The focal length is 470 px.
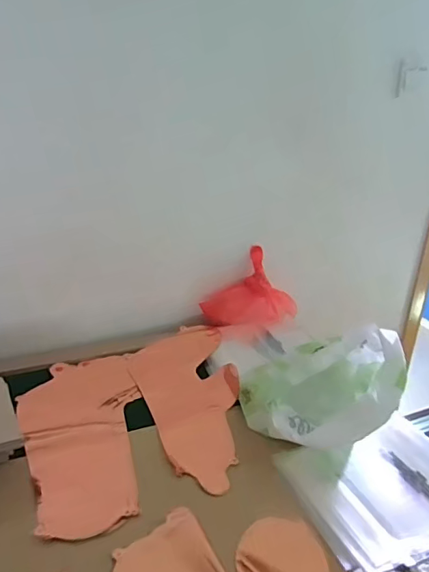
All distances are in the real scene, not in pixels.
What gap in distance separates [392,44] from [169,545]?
1.200m

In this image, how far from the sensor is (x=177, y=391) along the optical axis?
0.903 metres

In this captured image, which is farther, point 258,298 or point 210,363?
point 258,298

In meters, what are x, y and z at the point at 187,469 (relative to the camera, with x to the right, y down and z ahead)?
(-0.042, 0.285, 0.732)

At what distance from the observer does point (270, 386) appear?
759 millimetres

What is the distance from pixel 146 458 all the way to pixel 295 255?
0.695m

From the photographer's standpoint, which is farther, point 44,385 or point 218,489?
point 44,385

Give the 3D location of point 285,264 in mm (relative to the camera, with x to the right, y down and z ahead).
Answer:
(187, -55, 1236)

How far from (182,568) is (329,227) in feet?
2.963

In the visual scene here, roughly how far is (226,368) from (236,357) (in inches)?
3.61

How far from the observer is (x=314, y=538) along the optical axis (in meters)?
0.635

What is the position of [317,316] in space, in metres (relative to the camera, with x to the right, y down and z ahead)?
(0.281, 0.084, 1.280)

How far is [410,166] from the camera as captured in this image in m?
1.251

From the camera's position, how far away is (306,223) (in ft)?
4.050

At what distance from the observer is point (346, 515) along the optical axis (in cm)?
65.6

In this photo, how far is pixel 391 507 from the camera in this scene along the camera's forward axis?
2.206 feet

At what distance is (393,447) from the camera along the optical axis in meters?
0.771

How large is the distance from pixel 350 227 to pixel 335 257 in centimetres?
8.9

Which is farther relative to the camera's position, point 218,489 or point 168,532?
point 218,489

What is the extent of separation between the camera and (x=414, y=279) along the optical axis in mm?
1426

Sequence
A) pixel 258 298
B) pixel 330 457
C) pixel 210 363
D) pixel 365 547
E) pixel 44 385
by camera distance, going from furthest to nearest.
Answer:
pixel 258 298
pixel 210 363
pixel 44 385
pixel 330 457
pixel 365 547

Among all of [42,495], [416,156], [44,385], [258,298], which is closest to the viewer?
[42,495]

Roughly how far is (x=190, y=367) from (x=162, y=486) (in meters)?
0.301
